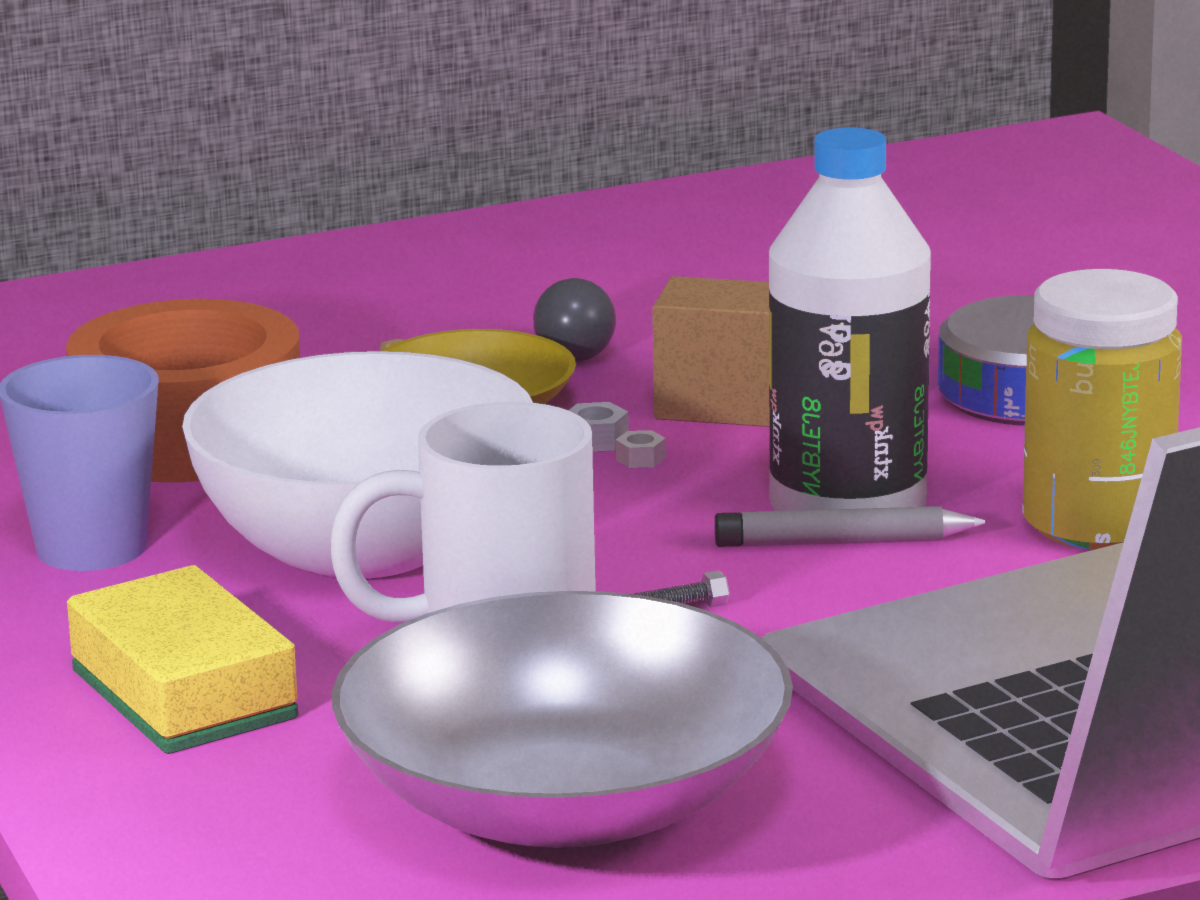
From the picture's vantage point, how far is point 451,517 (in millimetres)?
1448

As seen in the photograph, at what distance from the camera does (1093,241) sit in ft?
6.334

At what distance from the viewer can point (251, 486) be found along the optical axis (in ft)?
4.979

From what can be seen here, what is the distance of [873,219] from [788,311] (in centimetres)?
5.3

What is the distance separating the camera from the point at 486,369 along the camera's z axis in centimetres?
161.7

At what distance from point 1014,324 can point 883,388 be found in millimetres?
168

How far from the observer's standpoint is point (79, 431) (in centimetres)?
154.4

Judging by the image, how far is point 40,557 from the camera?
158.8 centimetres

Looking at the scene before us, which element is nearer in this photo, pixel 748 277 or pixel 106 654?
pixel 106 654

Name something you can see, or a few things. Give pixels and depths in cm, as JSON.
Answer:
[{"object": "bowl", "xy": [562, 713], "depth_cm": 142.8}, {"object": "bolt", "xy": [693, 592], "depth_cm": 152.8}]

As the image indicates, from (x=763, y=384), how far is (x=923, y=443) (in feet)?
0.385

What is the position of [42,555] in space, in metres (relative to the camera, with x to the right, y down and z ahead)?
(-0.237, 0.045, 1.585)

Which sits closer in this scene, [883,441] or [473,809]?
[473,809]

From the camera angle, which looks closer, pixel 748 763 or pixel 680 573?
pixel 748 763

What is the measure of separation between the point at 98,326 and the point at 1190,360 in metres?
0.515

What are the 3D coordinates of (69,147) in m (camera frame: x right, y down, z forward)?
(-0.281, -0.160, 1.979)

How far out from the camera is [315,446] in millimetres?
1634

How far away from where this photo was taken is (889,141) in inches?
85.68
